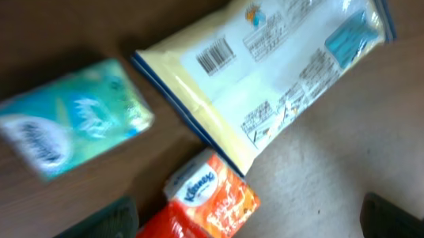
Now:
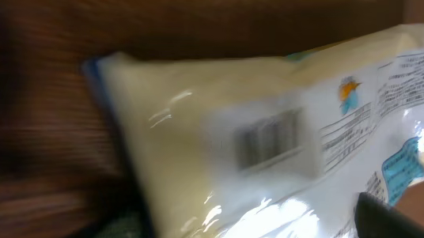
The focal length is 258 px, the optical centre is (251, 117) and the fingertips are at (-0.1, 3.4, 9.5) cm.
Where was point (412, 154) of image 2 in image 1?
[359, 25]
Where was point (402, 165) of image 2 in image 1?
[345, 36]
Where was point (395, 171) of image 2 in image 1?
[340, 42]
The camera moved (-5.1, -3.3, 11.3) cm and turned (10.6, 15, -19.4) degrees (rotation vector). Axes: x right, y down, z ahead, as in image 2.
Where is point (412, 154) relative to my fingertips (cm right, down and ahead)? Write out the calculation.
Same point in image 1: (359, 25)
Lens distortion: small
With the camera's turn undone = (359, 25) rotated by (-10.6, -15, 19.4) degrees = (298, 106)
Disparity in x = 298 - 412 = -114 px
Pixels from centre = 298 - 251 = 47 px
Depth = (focal length * move right - pixels from centre * move ahead) / disparity = (258 * (-5.1) - 47 * 11.3) / (-114) = (-1315.8 - 531.1) / (-114) = -1846.9 / (-114) = 16.2 cm
Right of the camera: about 10.3 cm
Down from the camera: about 2.4 cm
From the fingertips = (right, down, depth) - fingertips = (10.3, 2.4, 16.2) - (-0.1, 3.4, 9.5) = (10.4, -1.0, 6.7) cm
Between the fingers? no
